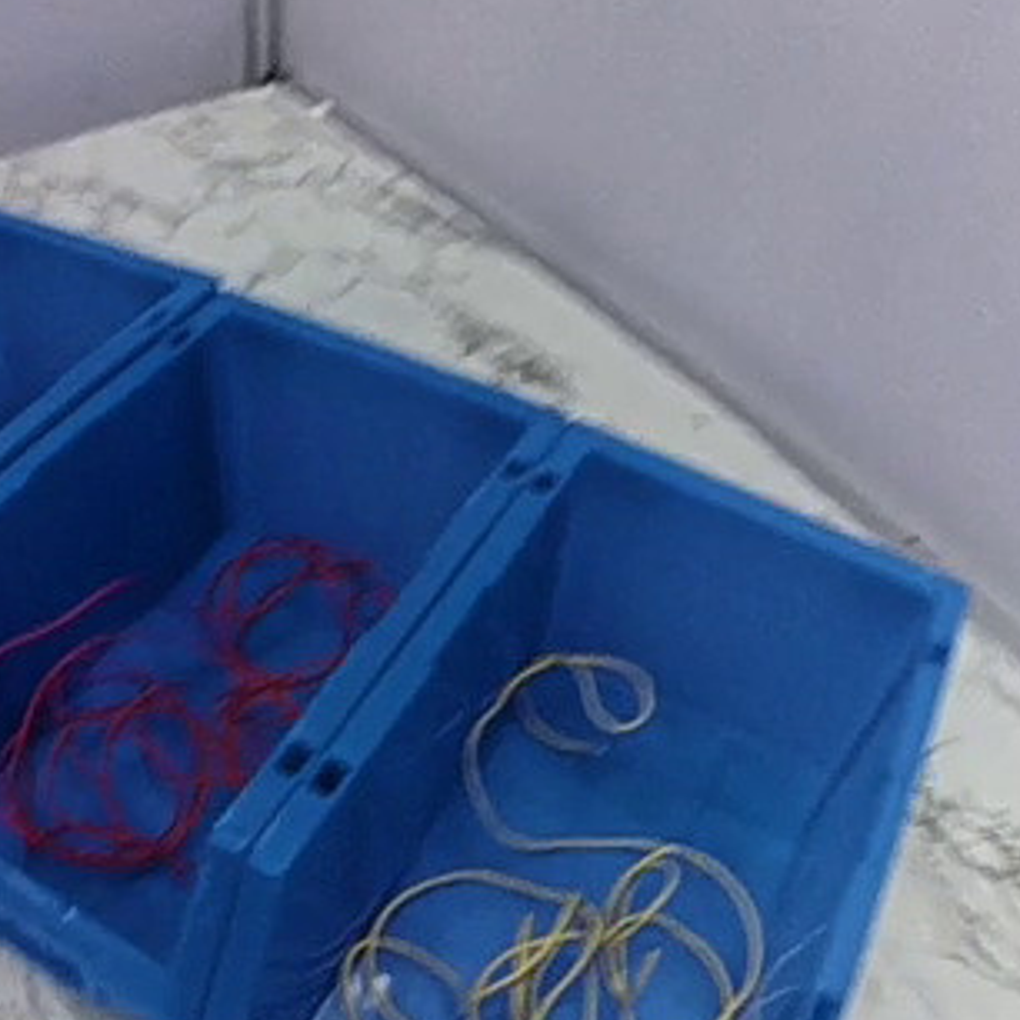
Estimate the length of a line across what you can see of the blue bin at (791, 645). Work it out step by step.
Actual span ≈ 14.9 cm
Opposite edges: (334, 744), (856, 962)
Apparent span = √((856 − 334)² + (962 − 744)²) = 566 px
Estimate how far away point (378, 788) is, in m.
0.326
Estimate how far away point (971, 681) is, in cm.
49.2
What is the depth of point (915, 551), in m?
0.554
